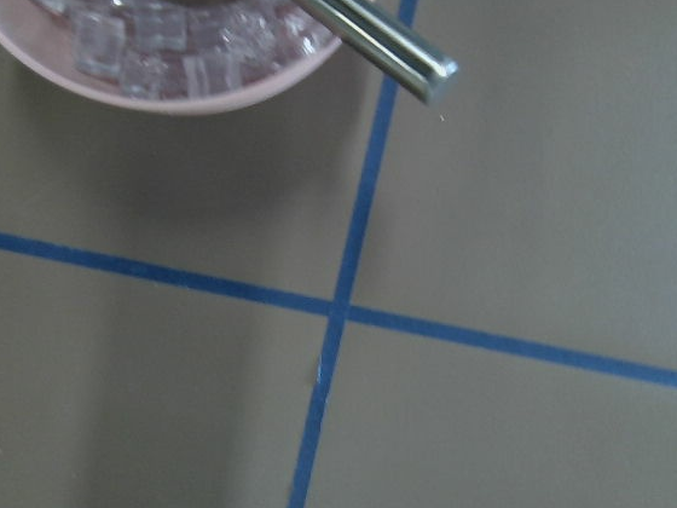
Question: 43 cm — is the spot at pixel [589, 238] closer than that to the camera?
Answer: Yes.

